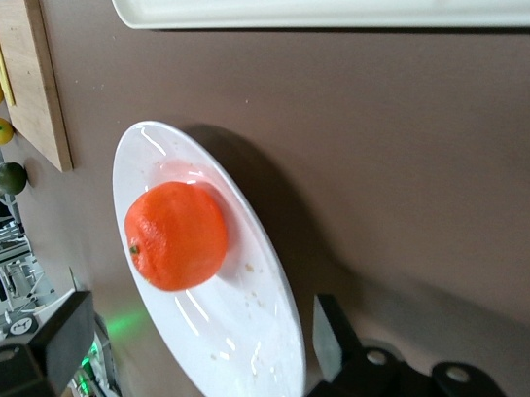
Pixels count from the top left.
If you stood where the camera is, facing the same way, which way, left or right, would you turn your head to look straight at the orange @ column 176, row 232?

Left

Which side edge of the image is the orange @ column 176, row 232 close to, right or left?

Left

